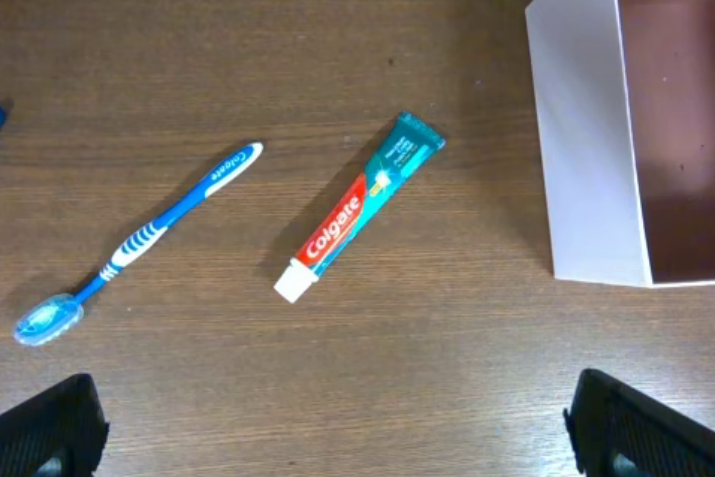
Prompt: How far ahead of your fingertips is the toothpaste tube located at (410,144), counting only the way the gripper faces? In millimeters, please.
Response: Approx. 237 mm.

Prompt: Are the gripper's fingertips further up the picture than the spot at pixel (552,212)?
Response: No.

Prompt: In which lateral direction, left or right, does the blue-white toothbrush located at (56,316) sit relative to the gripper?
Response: Left.

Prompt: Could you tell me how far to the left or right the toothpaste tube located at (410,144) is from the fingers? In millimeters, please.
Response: Right 46 mm.

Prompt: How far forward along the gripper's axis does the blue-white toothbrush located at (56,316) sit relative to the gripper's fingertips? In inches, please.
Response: Approx. 6.5 in.

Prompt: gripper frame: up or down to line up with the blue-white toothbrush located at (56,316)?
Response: Down.

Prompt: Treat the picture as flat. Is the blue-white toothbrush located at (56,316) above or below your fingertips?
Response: Above.

